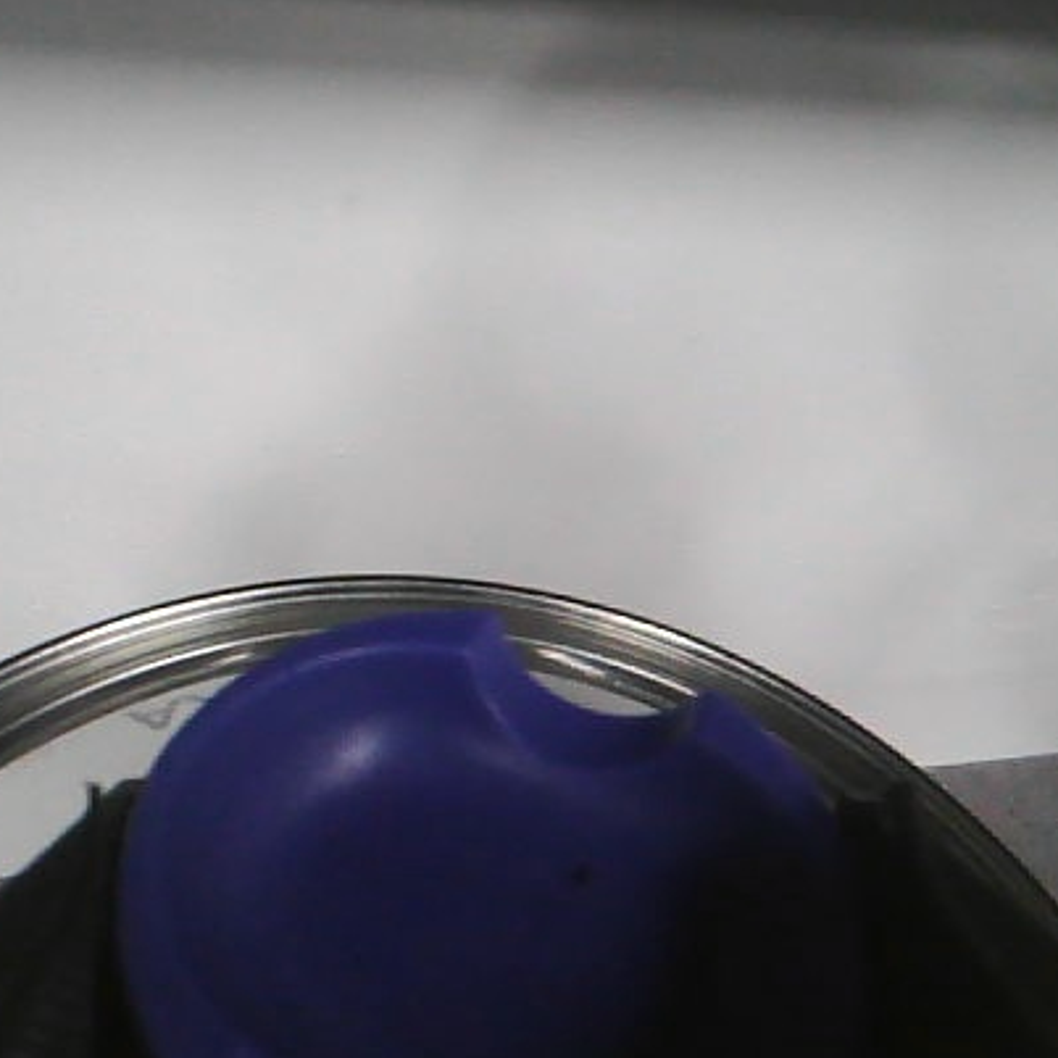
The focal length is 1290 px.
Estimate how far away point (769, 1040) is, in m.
0.093
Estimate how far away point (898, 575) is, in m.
0.443
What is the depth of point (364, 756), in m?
0.106
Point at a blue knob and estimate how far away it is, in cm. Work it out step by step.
Pixel: (469, 932)
Edge pixels: (122, 904), (851, 904)
Size in the image = 851 - 122 = 729 px
True size: about 5.3 cm
Distance from the camera = focal length * true size / size in the image = 1290 * 5.3 / 729 = 9.4 cm
